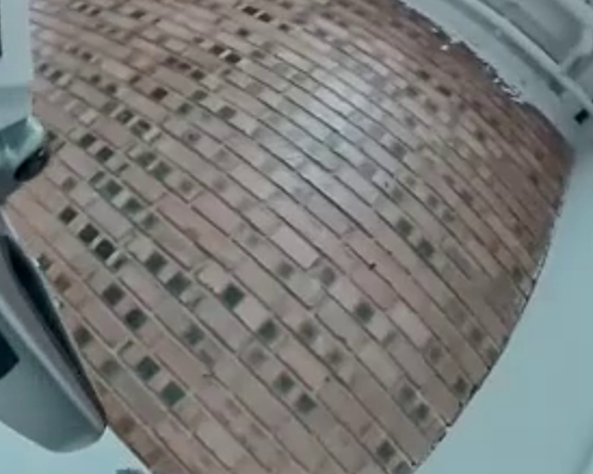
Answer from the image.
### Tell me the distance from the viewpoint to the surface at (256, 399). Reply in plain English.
23.9 in from the camera.

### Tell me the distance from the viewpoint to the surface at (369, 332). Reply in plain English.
28.5 in from the camera.

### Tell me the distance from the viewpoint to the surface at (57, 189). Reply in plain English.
26.1 in from the camera.

